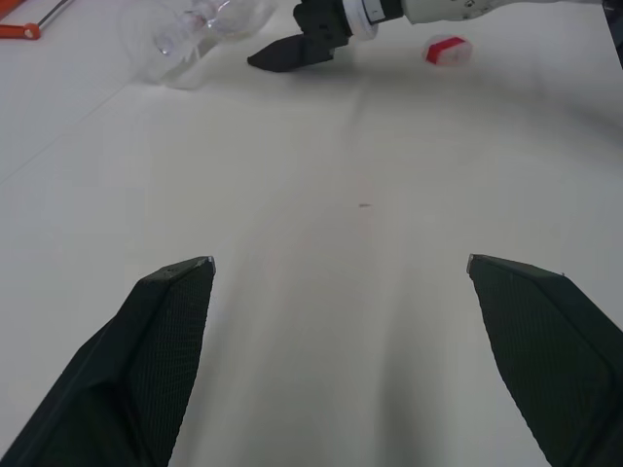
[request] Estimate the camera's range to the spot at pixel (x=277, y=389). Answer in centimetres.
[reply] 15.8 cm
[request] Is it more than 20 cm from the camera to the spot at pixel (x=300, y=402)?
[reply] no
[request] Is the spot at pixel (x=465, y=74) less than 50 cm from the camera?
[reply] yes
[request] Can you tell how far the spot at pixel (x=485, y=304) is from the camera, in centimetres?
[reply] 9.5 cm
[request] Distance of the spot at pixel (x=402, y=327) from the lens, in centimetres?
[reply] 17.8 cm
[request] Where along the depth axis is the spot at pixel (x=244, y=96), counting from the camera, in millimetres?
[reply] 300 mm
